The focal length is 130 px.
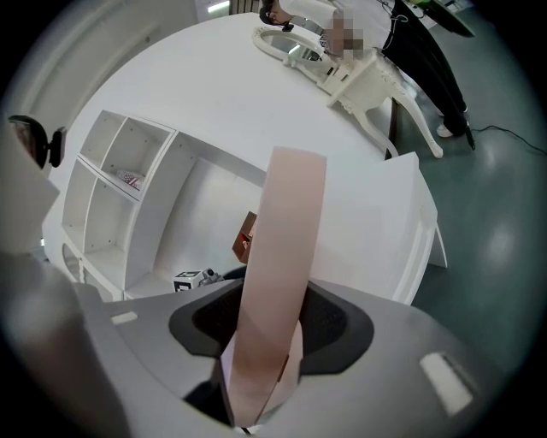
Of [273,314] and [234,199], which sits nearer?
[273,314]

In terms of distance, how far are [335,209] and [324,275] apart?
128 millimetres

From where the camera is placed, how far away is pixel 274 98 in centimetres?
63.4

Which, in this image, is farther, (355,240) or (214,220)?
(214,220)

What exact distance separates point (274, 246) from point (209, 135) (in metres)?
0.744

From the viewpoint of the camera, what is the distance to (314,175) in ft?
0.300

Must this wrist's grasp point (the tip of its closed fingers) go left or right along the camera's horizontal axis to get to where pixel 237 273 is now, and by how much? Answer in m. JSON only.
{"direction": "left", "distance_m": 0.086}

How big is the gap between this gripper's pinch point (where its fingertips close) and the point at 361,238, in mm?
143

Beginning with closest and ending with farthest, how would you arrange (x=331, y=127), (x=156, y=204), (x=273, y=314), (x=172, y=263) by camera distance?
(x=273, y=314), (x=156, y=204), (x=172, y=263), (x=331, y=127)

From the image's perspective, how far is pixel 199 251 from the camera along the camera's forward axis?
0.639 metres

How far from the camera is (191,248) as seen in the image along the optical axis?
0.628 meters

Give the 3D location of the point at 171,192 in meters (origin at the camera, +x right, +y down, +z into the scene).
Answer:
(-0.470, -0.111, 0.501)

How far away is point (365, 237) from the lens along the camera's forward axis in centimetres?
15.4

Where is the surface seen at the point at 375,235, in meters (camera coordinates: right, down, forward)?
(0.131, 0.025, 0.139)

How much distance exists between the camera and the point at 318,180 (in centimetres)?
9.2

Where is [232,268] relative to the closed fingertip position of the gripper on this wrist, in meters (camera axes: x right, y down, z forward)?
(-0.225, 0.240, 0.573)

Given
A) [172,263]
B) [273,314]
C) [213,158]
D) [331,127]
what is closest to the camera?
[273,314]

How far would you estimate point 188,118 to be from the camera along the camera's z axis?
538 millimetres

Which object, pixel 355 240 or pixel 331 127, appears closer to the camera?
pixel 355 240

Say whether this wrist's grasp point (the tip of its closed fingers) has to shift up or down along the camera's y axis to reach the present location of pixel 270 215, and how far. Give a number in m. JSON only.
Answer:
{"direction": "up", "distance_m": 0.054}

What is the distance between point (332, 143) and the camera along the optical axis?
739 millimetres

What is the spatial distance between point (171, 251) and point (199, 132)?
0.672 m

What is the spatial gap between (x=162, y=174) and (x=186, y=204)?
0.242 metres

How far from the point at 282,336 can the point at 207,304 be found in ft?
0.229

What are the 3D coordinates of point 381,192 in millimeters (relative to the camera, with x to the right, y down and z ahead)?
(158, -35, 154)

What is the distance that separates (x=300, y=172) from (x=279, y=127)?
2.420ft

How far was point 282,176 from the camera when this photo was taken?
3.69 inches
